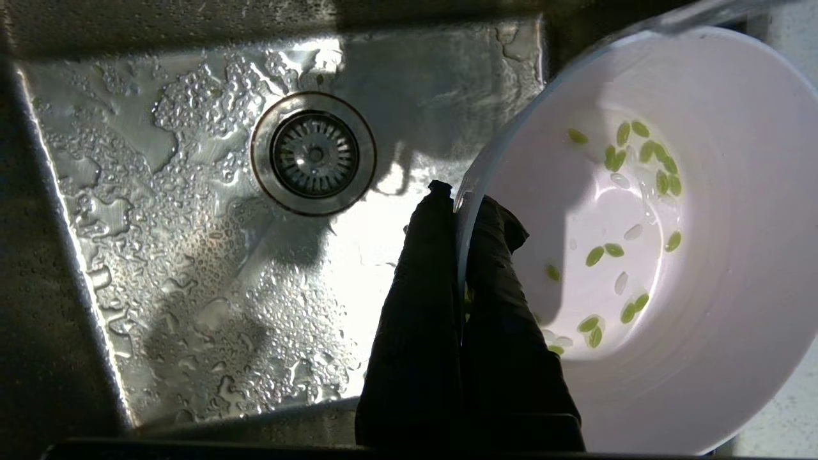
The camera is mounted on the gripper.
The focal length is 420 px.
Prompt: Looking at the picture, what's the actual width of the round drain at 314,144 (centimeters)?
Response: I'd put it at 11.2 cm.

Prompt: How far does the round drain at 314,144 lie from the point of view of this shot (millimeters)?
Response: Approximately 383 mm.

